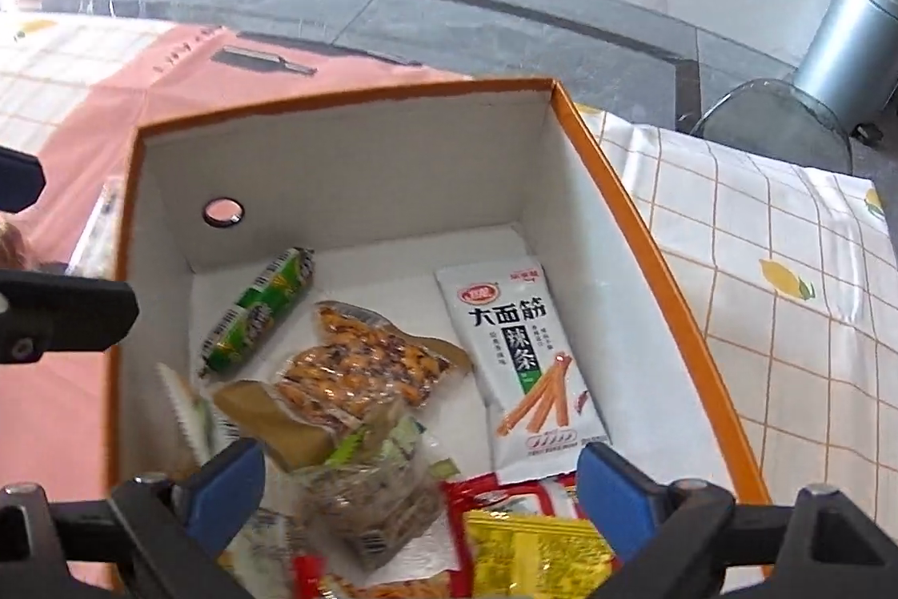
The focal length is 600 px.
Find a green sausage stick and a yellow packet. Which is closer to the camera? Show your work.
Green sausage stick: pixel (258, 311), depth ~ 31.4 cm
Yellow packet: pixel (532, 558), depth ~ 23.1 cm
Comparison: 23.1 < 31.4
Closer: yellow packet
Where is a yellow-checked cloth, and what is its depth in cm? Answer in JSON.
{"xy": [792, 266], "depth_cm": 39.2}
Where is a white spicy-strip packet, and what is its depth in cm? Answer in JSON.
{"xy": [524, 366], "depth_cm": 32.2}
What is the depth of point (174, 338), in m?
0.28
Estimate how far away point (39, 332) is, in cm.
10.7
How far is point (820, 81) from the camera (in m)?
1.18
